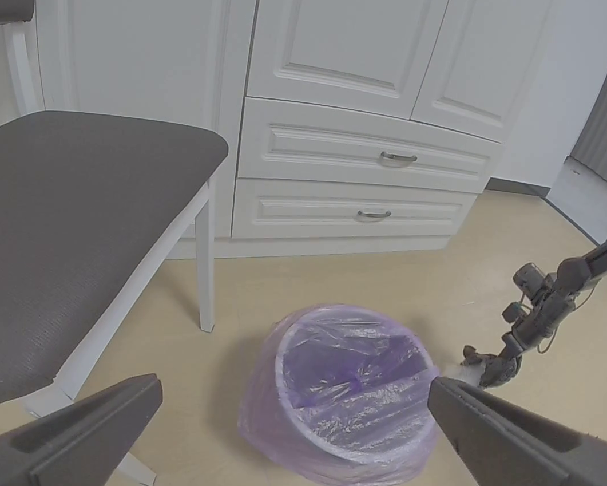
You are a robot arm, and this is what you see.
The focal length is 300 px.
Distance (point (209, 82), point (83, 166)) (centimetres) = 34.3
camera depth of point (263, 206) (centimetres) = 72.9
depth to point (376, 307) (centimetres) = 79.4
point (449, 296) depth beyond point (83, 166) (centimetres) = 63.9
